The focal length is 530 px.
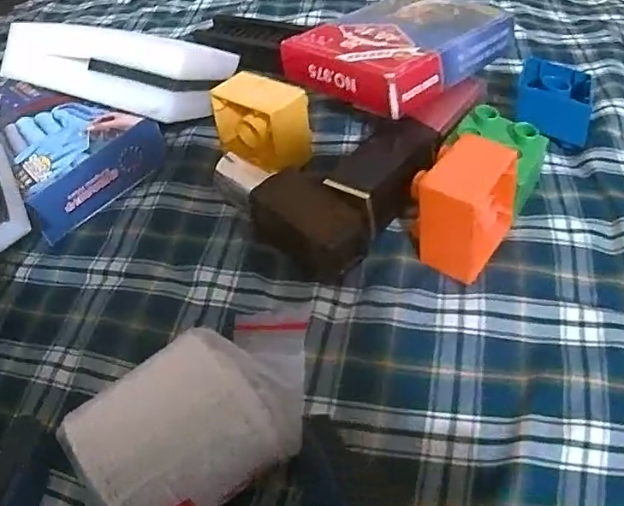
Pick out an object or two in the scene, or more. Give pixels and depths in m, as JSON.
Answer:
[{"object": "bagged roll", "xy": [183, 434], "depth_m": 0.096}]

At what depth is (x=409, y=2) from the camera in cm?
22.0

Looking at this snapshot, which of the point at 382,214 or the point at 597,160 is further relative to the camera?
the point at 597,160

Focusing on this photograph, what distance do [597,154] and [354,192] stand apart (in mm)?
112

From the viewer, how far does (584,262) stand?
160 mm

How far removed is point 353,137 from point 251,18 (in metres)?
0.108

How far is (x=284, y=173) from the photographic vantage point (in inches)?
6.73

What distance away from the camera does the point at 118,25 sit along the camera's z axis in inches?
12.59

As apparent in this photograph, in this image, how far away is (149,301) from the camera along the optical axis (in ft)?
0.528

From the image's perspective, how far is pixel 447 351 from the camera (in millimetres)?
144

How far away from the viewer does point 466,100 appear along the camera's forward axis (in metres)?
0.194

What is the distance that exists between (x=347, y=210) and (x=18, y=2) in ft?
1.472

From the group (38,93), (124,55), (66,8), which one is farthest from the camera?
(66,8)

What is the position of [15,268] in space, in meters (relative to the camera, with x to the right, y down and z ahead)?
(-0.111, 0.005, 0.175)

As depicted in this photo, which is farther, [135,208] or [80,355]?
[135,208]

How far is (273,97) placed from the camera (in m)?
0.181

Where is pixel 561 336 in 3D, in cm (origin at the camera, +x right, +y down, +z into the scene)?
(7.6, 2.3, 14.4)

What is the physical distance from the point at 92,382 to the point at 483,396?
0.368ft
